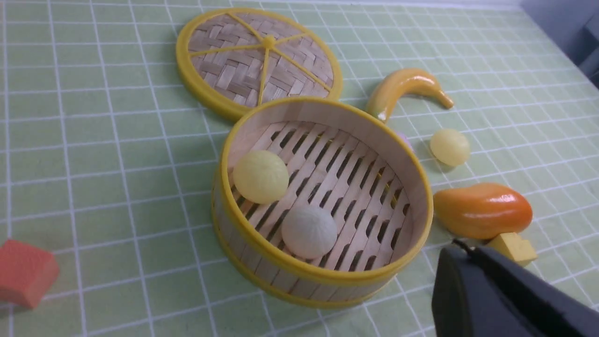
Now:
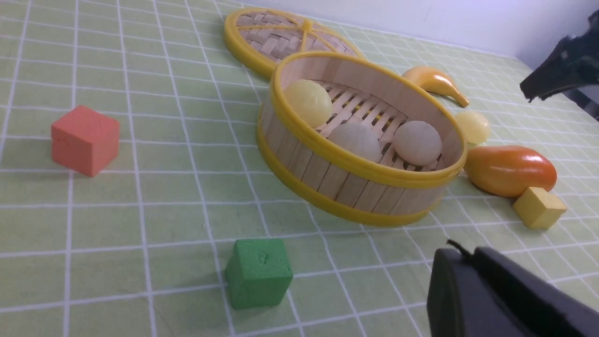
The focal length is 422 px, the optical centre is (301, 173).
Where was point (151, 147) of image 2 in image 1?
[95, 254]
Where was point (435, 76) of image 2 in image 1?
[416, 77]
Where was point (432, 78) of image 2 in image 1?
[412, 82]
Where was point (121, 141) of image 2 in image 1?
[63, 251]
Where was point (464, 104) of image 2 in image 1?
[448, 105]
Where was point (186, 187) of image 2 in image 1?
[131, 302]
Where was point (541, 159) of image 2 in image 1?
[515, 199]
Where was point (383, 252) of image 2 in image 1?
out of view
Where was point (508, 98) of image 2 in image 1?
[501, 79]
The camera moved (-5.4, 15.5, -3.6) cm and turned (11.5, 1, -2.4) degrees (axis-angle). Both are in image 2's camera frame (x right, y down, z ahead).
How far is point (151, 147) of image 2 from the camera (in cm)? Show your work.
Same point in image 1: (95, 254)
Lens distortion: small
Corrected for the turn = (95, 254) rotated by (-11.5, -1, 2.4) degrees = (68, 338)
Parallax in y = 338 - 147 = 191 px
Pixels from centre = 338 - 173 = 165 px
Depth = (focal length * move down - pixels from centre * move ahead) / parallax = (422 * 15.5 - 165 * (-3.6)) / 191 = (6541 - (-594)) / 191 = 7135 / 191 = 37.4 cm
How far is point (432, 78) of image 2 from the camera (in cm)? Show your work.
Same point in image 1: (412, 82)
Lens distortion: small
Corrected for the turn = (412, 82) rotated by (-11.5, -1, 2.4) degrees = (404, 173)
Parallax in y = 173 - 78 = 95 px
Pixels from centre = 173 - 173 = 0 px
Depth = (focal length * move down - pixels from centre * move ahead) / parallax = (422 * 15.5 - 0 * (-3.6)) / 95 = (6541 - 0) / 95 = 6541 / 95 = 68.9 cm
